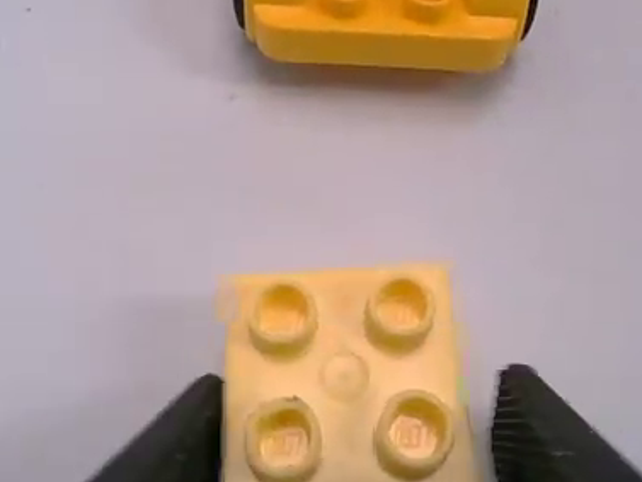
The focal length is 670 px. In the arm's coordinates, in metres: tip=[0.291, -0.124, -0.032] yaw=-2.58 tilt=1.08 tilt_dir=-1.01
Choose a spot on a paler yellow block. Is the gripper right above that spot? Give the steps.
Paler yellow block: at (349, 469)
Where the gripper would land: (365, 406)
Error right in the image ≈ -0.002 m
Error up in the image ≈ -0.011 m
Image right, in the arm's axes = (cos(yaw), sin(yaw)) = (cos(-2.58), sin(-2.58)) = (-0.846, -0.533)
Image up, in the arm's axes = (-sin(yaw), cos(yaw)) = (0.533, -0.846)
Move = error right × image right + error up × image up = -0.002 × (-0.846, -0.533) + (-0.011) × (0.533, -0.846) = (-0.004, 0.010) m
New position = tip + move = (0.291, -0.124) + (-0.004, 0.010) = (0.287, -0.114) m
Distance to move = √((-0.004)² + 0.010²) = 0.011 m
Lined up (within 0.02 m)? 0.011 < 0.02, so yes
